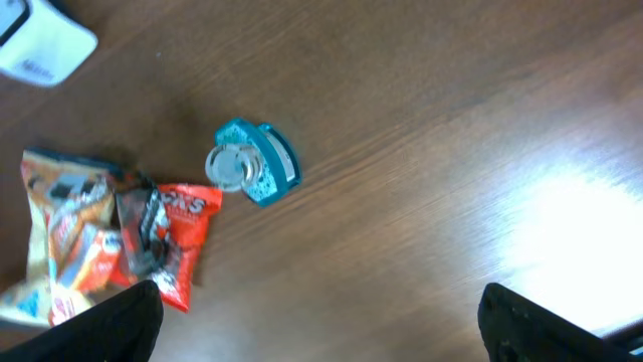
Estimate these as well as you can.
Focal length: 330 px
<question>how far forward along the gripper's pointing direction is the red snack packet seen at (x=191, y=201) relative to the finger tips</question>
<answer>10.3 in.</answer>
<question>You're trying to reach the red snack packet seen at (x=191, y=201). Move left or right?</question>
<answer>Left.</answer>
